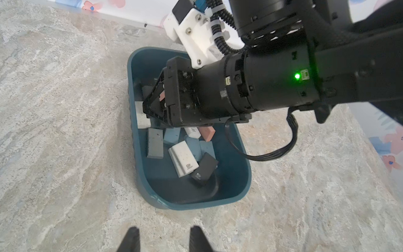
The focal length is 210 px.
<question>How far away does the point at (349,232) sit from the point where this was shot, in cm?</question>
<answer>Its depth is about 44.2 centimeters.</answer>
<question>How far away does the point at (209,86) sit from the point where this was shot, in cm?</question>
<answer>Its depth is about 21.1 centimeters.</answer>
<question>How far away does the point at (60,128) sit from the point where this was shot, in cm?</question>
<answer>Its depth is about 26.5 centimeters.</answer>
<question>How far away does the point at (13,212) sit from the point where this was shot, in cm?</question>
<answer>Its depth is about 20.4 centimeters.</answer>
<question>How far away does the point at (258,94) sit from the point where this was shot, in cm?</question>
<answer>Its depth is about 18.4 centimeters.</answer>
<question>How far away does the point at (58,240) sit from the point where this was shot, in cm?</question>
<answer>Its depth is about 21.5 centimeters.</answer>
